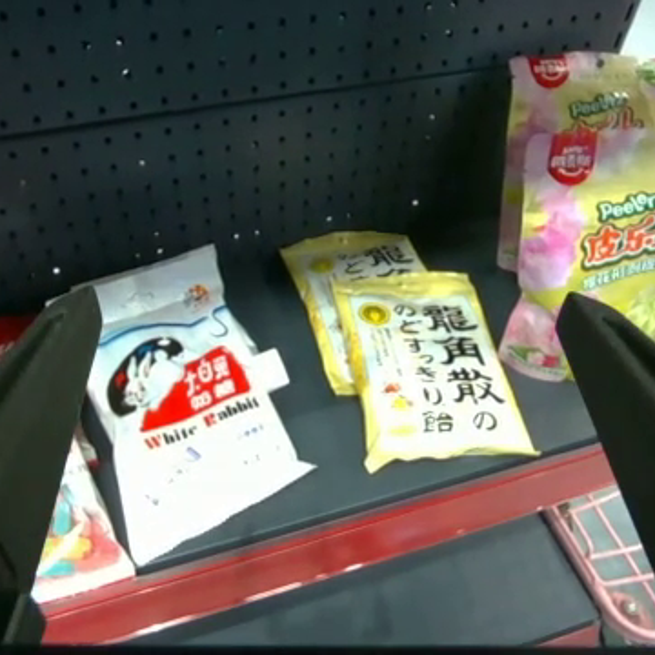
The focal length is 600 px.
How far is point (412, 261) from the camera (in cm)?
57.1
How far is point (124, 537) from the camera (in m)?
0.410
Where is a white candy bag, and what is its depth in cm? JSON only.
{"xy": [202, 446], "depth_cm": 42.2}
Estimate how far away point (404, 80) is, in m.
0.516
